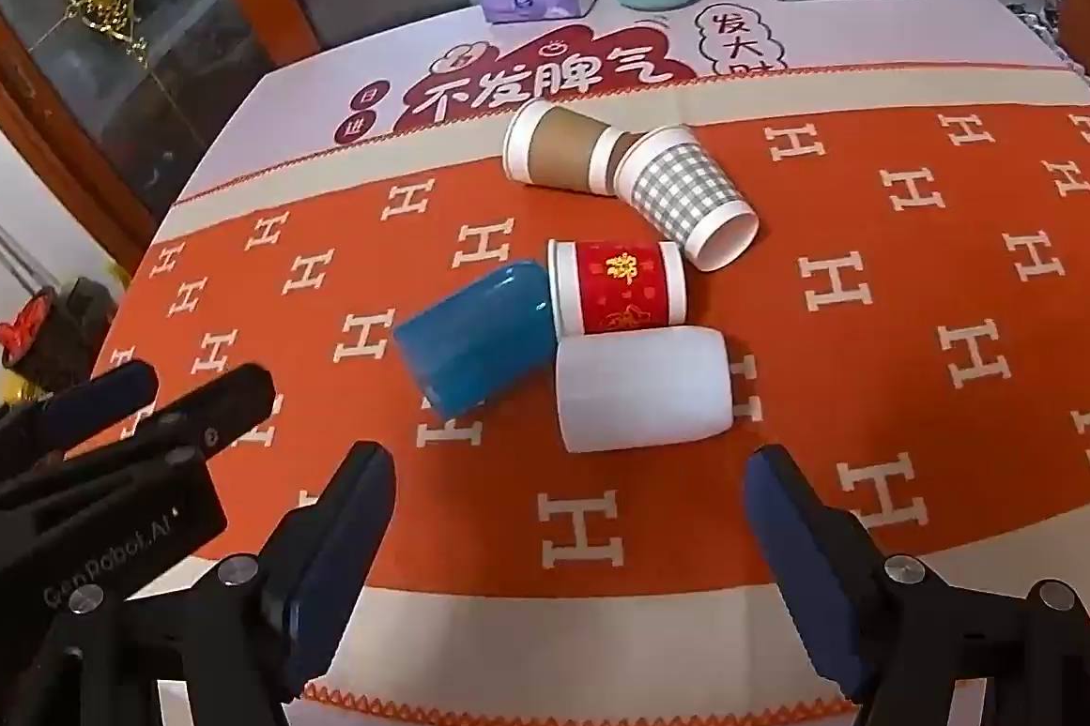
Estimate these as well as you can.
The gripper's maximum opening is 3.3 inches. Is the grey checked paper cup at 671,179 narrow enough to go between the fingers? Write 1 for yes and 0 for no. 1
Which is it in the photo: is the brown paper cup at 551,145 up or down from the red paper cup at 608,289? up
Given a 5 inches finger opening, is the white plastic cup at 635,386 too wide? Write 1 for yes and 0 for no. 0
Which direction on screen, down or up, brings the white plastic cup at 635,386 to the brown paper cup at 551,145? up
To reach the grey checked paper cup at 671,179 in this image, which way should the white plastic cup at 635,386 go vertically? up
